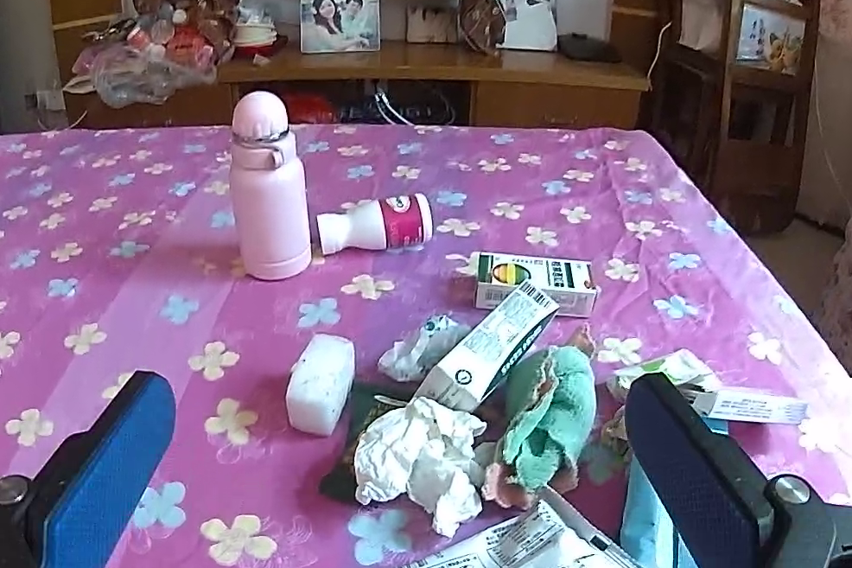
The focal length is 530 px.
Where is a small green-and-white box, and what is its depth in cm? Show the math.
Location: (568, 280)
Opposite edges: (476, 279), (598, 290)
Size in pixels = √((598 - 476)² + (290 - 279)²) = 122 px
True size ≈ 10.5 cm
Distance = focal length × true size / size in pixels = 530 × 10.5 / 122 = 45.6 cm
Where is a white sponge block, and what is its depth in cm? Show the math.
Location: (322, 373)
Opposite edges: (291, 375), (349, 391)
Size in pixels = √((349 - 291)² + (391 - 375)²) = 60 px
True size ≈ 3.9 cm
Distance = focal length × true size / size in pixels = 530 × 3.9 / 60 = 34.5 cm
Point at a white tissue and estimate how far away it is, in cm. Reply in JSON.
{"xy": [419, 448], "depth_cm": 27.9}
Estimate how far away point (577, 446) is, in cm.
28.7
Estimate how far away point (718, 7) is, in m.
1.267
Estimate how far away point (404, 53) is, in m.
1.592
